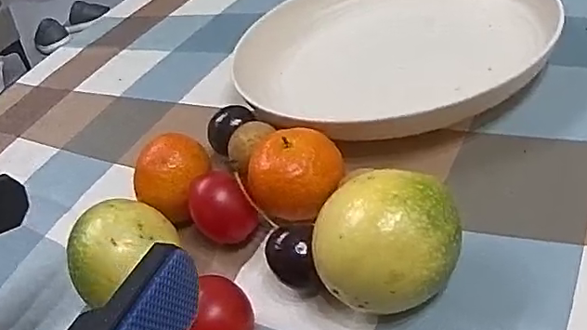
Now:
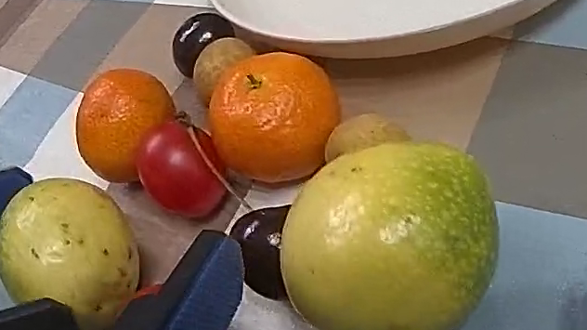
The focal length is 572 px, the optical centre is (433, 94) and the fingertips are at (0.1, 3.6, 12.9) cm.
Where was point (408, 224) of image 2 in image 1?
[404, 206]
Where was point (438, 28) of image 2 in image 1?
[418, 114]
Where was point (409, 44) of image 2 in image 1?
[395, 127]
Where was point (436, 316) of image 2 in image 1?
[422, 271]
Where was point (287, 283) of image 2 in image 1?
[318, 254]
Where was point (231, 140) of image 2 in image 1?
[268, 182]
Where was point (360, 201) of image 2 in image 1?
[370, 194]
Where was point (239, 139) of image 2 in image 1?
[274, 181]
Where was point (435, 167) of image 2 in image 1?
[421, 179]
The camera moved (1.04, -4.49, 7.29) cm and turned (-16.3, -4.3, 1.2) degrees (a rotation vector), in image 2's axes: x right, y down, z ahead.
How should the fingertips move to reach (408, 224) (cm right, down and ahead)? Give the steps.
Same point in image 1: (404, 206)
Lens distortion: small
Without the rotation = (404, 206) rotated by (16.3, 4.3, -1.2) degrees = (448, 42)
Disparity in y = 42 − 224 = -182 px
Pixels from centre = 42 − 94 = -52 px
Depth = (focal length × move down − pixels from centre × move ahead) ÷ disparity = (572 × (-4.49) − (-52) × 7.29) ÷ (-182) = (-2568.28 − (-379.08)) ÷ (-182) = -2189.2 ÷ (-182) = 12.0 cm
Right of the camera = (x − centre x) × depth ÷ focal length = (408 − 433) × 12.0 ÷ 572 = -0.5 cm
Down from the camera = (y − centre y) × depth ÷ focal length = (224 − 94) × 12.0 ÷ 572 = 2.7 cm
Offset = (right, down, depth) − fingertips = (-0.5, 2.7, 12.0) − (0.1, 3.6, 12.9) = (-0.6, -0.9, -0.9) cm
Between the fingers? maybe
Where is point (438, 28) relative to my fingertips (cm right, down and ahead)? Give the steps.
Same point in image 1: (418, 114)
Lens distortion: small
Without the rotation = (418, 114) rotated by (16.3, 4.3, -1.2) degrees = (460, -52)
Disparity in y = -52 − 28 = -80 px
Pixels from centre = -52 − 94 = -146 px
Depth = (focal length × move down − pixels from centre × move ahead) ÷ disparity = (572 × (-4.49) − (-146) × 7.29) ÷ (-80) = (-2568.28 − (-1064.34)) ÷ (-80) = -1503.94 ÷ (-80) = 18.8 cm
Right of the camera = (x − centre x) × depth ÷ focal length = (438 − 433) × 18.8 ÷ 572 = 0.2 cm
Down from the camera = (y − centre y) × depth ÷ focal length = (28 − 94) × 18.8 ÷ 572 = -2.2 cm
Offset = (right, down, depth) − fingertips = (0.2, -2.2, 18.8) − (0.1, 3.6, 12.9) = (0.1, -5.8, 5.9) cm
Between the fingers? no
